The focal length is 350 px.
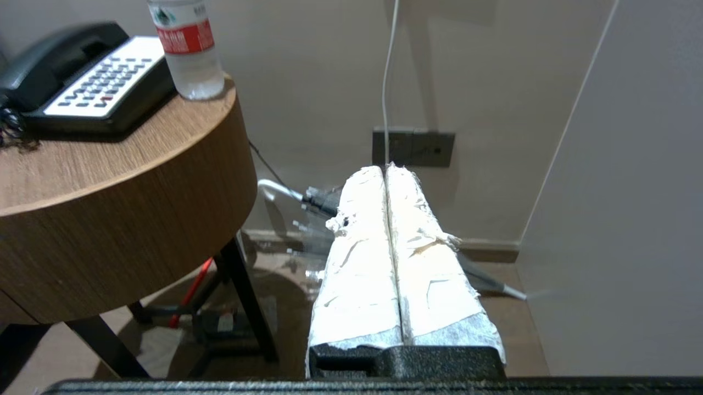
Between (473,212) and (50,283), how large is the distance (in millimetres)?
830

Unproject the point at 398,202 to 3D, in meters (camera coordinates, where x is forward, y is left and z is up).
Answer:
(0.098, -0.013, -0.001)

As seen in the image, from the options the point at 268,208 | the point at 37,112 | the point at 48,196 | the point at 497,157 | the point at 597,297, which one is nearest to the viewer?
the point at 48,196

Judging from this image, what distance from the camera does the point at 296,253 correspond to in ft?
3.416

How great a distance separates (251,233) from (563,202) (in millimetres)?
803

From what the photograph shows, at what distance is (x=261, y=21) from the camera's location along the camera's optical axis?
62.9 cm

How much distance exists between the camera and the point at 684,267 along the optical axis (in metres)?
0.435

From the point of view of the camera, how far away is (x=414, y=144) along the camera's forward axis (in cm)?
77.8

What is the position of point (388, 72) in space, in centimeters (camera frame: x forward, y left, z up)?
(67.9, -6.9, 24.2)

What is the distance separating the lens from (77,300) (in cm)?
37.6

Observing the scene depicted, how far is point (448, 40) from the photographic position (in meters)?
0.630

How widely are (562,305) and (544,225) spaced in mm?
183

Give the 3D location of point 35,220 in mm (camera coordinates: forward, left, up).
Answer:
(303, 274, -20)

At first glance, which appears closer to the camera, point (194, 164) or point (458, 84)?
point (194, 164)

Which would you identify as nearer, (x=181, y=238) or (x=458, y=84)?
(x=181, y=238)

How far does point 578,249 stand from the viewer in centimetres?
67.8

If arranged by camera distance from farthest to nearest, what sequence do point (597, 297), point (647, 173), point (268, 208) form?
point (268, 208), point (597, 297), point (647, 173)

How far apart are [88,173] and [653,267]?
2.327 ft

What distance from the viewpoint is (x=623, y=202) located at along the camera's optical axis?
0.547m

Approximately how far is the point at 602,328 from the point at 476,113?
451mm

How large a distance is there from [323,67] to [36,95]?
1.436 feet

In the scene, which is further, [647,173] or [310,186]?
[310,186]

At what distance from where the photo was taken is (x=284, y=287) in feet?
3.168
